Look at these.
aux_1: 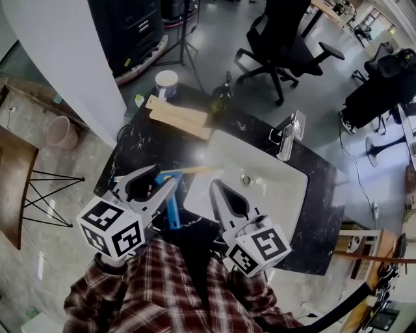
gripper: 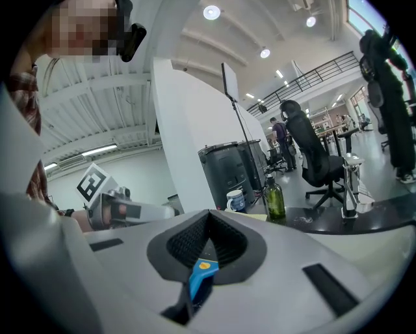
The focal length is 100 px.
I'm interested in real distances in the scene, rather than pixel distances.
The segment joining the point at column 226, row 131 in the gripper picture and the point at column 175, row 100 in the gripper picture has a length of 1.725 metres.
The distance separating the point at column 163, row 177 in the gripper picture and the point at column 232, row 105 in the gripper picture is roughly 3.977 metres.
